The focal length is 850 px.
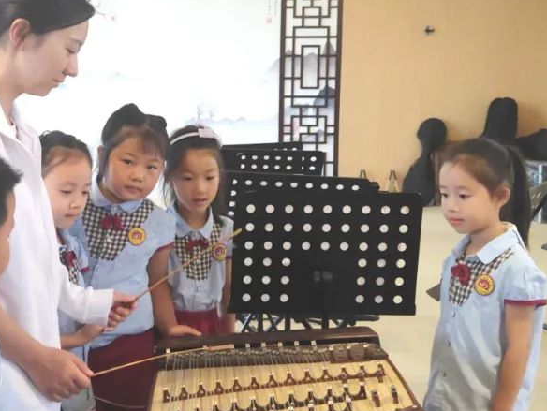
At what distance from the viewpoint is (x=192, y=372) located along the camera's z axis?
1668mm

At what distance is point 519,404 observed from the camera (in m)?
1.96

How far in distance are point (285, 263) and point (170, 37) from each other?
6749 millimetres

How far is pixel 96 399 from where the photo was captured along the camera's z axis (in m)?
2.08

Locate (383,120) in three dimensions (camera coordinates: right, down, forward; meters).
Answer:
(1.11, -0.87, 8.79)

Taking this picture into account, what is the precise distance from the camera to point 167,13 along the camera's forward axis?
334 inches

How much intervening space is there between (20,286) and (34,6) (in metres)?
0.45

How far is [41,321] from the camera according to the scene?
1.38 meters

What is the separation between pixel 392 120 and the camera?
8793 millimetres

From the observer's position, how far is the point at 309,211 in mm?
2091

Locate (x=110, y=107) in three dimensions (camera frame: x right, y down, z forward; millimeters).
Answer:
(-1649, -999, 8552)

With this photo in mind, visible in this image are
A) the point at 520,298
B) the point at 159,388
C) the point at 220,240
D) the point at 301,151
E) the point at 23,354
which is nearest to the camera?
the point at 23,354

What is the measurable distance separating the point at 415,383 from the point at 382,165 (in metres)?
5.16

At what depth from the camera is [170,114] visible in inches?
340

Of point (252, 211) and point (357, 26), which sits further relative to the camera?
point (357, 26)

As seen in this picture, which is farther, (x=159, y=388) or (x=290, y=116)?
(x=290, y=116)

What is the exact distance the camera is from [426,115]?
8774 millimetres

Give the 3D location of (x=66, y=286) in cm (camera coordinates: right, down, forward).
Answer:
(-44, 17, 177)

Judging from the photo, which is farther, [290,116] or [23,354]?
[290,116]

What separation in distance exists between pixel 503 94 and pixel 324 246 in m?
7.16

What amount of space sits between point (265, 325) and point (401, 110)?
4572mm

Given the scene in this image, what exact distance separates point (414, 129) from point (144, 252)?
6.94 m

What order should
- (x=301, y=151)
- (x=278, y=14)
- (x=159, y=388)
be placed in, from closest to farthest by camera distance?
(x=159, y=388), (x=301, y=151), (x=278, y=14)
